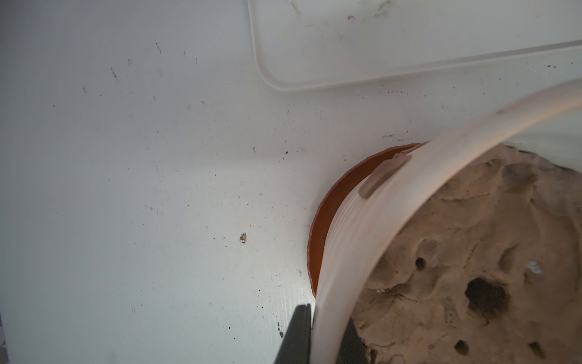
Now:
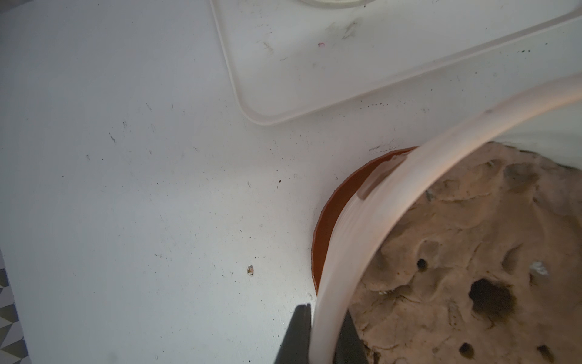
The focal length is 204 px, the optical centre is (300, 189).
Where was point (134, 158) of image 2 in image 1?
[135, 101]
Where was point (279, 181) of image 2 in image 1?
[286, 152]
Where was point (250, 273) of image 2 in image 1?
[242, 240]
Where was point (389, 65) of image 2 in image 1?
[417, 53]
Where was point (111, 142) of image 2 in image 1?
[112, 80]
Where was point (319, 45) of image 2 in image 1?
[350, 18]
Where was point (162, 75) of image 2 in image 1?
[178, 17]
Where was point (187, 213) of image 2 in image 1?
[185, 169]
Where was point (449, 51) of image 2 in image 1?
[478, 51]
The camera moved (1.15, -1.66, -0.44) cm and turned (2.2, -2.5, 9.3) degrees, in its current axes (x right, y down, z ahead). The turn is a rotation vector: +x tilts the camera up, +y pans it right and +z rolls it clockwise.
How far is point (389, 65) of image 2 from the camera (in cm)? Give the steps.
Match in image 1: (417, 53)
Lens distortion: small, but non-square pixels can throw off triangulation
Depth by eye ≈ 19.2 cm
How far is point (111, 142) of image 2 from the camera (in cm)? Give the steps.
Match in image 1: (112, 80)
Lens distortion: small, but non-square pixels can throw off triangulation
Depth by eye ≈ 23.2 cm
